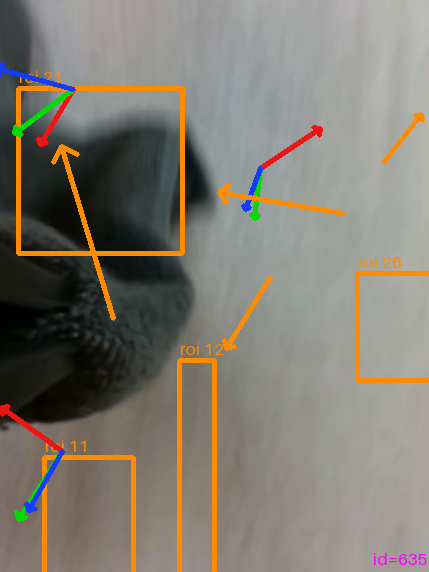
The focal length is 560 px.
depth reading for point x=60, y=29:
316 millimeters
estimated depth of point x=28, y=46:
307 millimeters
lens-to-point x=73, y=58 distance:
317 millimeters
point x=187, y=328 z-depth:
323 millimeters
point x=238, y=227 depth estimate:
338 millimeters
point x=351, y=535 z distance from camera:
340 millimeters
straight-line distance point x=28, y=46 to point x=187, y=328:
177 millimeters
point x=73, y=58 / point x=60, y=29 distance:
18 millimeters
